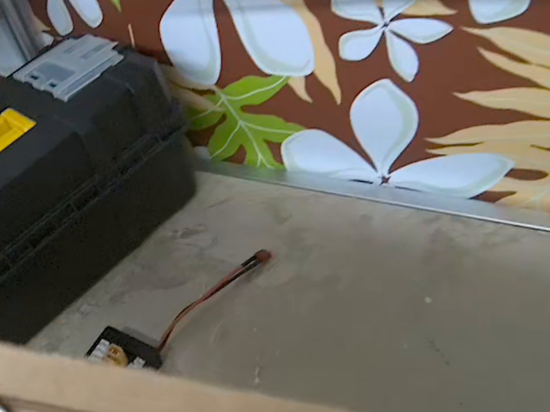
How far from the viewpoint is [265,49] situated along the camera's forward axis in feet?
2.025

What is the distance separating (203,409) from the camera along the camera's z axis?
11.1 centimetres

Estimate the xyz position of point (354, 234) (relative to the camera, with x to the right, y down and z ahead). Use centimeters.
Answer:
(6.9, 2.7, 59.4)

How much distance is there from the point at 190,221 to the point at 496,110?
304mm

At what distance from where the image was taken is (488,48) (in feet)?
1.734

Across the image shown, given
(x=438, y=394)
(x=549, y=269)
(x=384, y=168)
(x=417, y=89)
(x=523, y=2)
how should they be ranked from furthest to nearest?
(x=384, y=168) → (x=417, y=89) → (x=549, y=269) → (x=523, y=2) → (x=438, y=394)

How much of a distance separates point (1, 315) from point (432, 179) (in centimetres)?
45.2

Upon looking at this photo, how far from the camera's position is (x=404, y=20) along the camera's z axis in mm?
541

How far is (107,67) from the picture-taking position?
56.1cm

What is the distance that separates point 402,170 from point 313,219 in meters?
0.102

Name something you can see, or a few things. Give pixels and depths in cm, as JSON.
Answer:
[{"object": "black toolbox", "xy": [33, 194], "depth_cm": 50.1}]

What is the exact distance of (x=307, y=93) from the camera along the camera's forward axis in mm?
633

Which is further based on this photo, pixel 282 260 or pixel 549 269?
pixel 282 260

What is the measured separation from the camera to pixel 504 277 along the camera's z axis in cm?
53.3

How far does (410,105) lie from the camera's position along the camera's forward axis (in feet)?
1.949

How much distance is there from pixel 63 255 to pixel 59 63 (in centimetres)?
20.5

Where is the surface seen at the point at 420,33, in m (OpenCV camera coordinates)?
(0.114, -0.136, 0.543)

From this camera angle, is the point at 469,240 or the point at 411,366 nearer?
the point at 411,366
